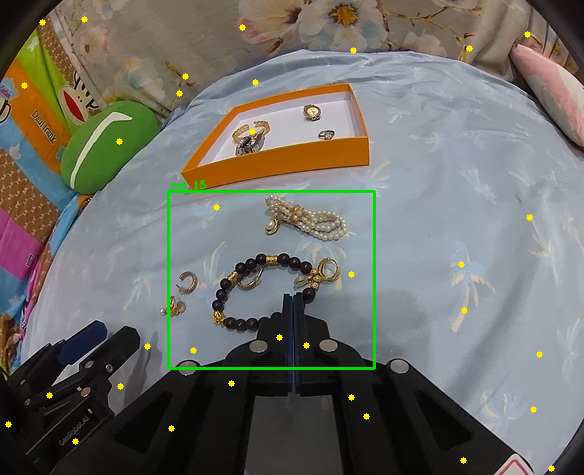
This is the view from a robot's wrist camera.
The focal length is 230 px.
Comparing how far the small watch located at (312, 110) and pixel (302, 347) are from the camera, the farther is the small watch located at (312, 110).
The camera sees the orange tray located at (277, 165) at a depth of 0.211 m.
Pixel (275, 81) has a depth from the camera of 0.414 m.
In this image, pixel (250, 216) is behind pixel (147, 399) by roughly 0.146 m.
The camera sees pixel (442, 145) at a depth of 0.186 m.
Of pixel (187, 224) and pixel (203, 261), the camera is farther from pixel (187, 224).
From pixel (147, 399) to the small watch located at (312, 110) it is 0.344 m.
